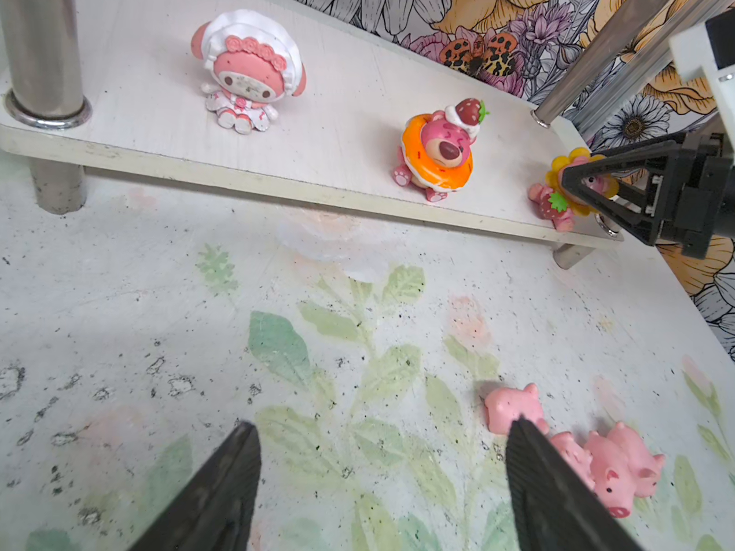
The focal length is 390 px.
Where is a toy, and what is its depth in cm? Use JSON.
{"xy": [247, 52], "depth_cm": 19.8}
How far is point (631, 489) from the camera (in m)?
0.272
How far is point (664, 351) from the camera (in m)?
0.455
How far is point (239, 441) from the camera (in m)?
0.084
